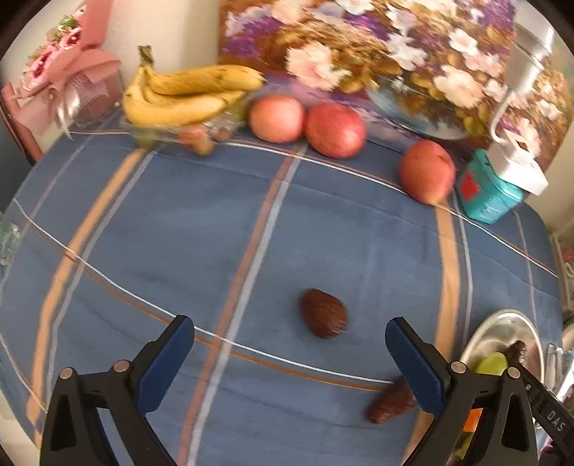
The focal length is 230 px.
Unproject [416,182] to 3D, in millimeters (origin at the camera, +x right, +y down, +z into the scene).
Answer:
(150, -61, 234)

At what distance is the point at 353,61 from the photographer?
9.01 inches

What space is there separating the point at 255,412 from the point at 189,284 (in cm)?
12.3

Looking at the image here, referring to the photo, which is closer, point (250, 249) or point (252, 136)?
point (250, 249)

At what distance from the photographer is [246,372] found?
0.16m

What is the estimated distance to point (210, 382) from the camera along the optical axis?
148mm

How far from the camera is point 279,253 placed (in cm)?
20.9

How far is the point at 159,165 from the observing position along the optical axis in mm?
259

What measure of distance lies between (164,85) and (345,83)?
0.24 m

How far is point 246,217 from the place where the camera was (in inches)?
8.83

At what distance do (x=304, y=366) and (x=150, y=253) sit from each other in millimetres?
177

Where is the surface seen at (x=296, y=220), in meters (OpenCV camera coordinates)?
(0.010, -0.012, 0.225)

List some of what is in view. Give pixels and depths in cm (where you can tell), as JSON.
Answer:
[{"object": "blue tablecloth", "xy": [321, 218], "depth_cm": 22.8}, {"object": "teal tin", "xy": [486, 199]}]

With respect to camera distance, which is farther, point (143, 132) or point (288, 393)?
point (143, 132)

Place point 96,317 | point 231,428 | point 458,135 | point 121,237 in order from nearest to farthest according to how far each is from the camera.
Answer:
point 231,428, point 96,317, point 121,237, point 458,135

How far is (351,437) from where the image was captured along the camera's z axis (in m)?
0.13

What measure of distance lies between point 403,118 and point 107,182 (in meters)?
0.42

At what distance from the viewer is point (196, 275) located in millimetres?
193
